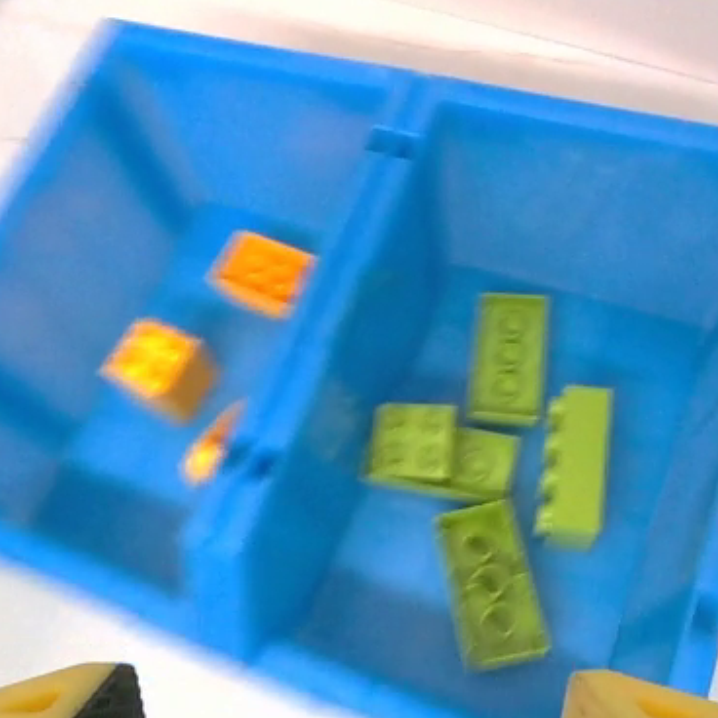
- Which way, right or left, should the robot turn its wrist to bring the green brick at (494, 607) to the middle of the picture?
(A) right
(B) left
- (A) right
- Does dragging the green brick at (494, 607) leftward take it away from the middle of the image?
(A) no
(B) yes
- (A) no
